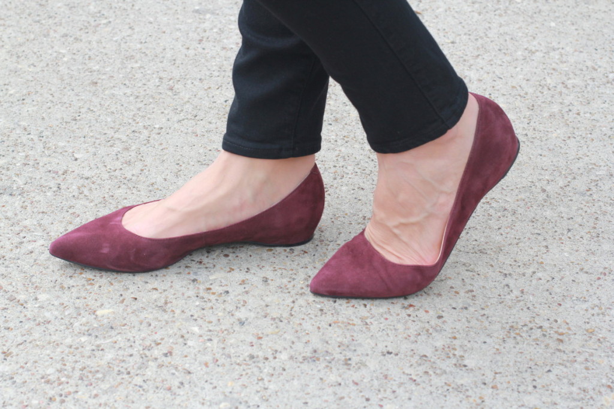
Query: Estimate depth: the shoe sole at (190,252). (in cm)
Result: 92.7 centimetres.
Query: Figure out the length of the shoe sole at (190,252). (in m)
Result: 0.258 metres.
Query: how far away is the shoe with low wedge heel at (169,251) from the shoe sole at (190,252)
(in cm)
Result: 3.1 centimetres.
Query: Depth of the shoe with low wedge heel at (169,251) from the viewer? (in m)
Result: 0.901 metres.
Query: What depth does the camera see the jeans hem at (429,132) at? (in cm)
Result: 79.9 centimetres.
